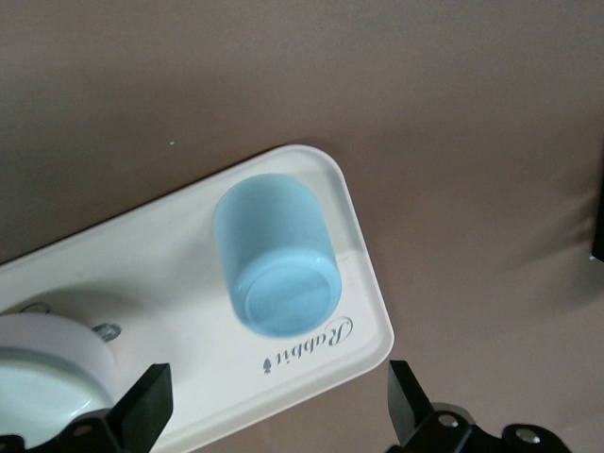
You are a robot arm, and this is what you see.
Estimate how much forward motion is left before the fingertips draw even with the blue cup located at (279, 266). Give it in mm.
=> 9
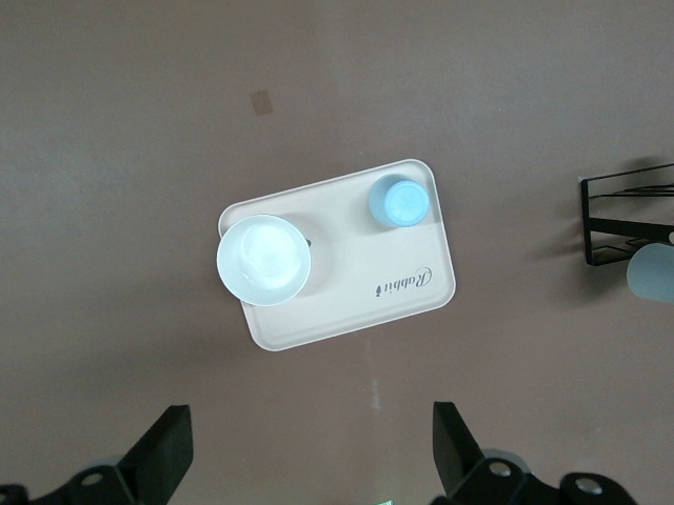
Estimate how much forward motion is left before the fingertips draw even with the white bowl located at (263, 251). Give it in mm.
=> 401
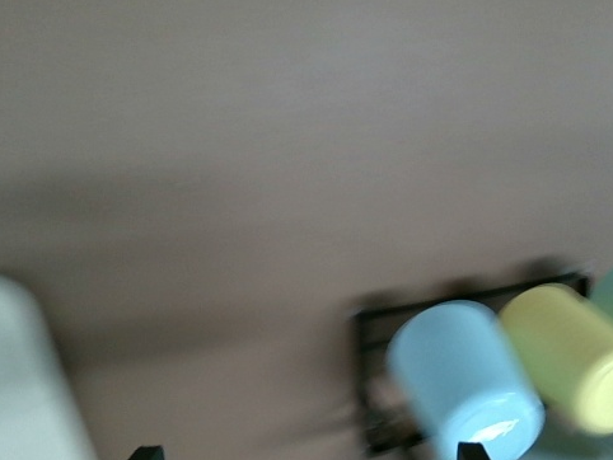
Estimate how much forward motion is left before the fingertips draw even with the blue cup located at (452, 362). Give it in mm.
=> 124
